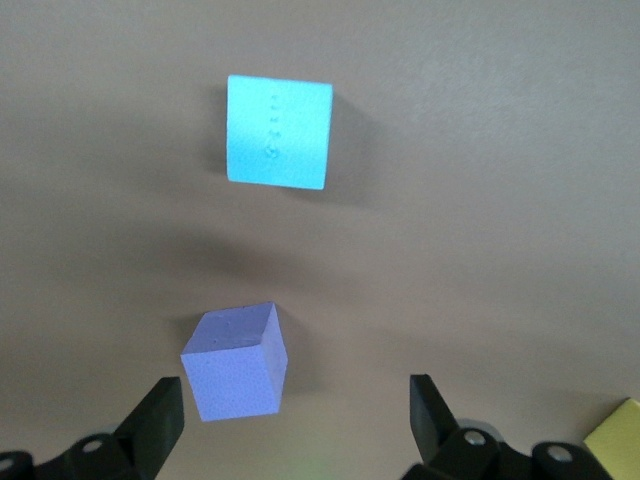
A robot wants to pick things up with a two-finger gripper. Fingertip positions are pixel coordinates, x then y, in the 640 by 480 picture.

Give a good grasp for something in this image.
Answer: [[222, 126], [346, 138]]

